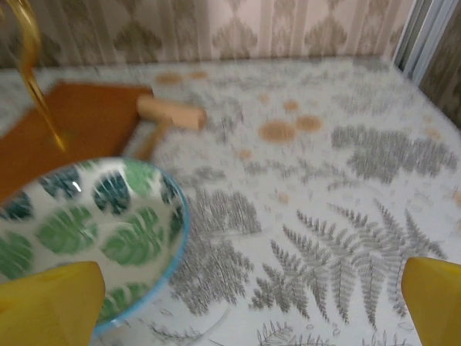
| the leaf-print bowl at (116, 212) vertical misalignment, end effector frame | down: 6.3 cm |
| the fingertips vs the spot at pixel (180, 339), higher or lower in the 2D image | higher |
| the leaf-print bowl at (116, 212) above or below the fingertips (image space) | above |
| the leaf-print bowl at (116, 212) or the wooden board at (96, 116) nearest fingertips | the leaf-print bowl |
